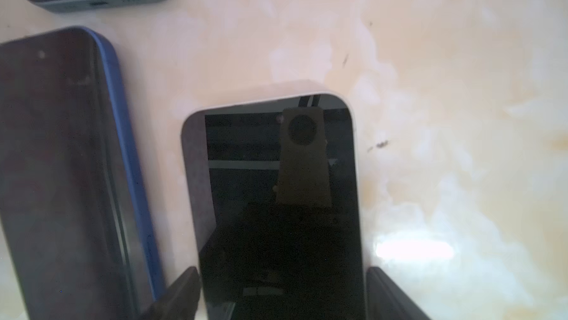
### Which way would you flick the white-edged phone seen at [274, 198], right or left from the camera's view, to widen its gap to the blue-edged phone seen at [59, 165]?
right

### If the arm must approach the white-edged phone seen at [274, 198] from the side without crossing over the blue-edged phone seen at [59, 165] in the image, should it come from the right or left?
right

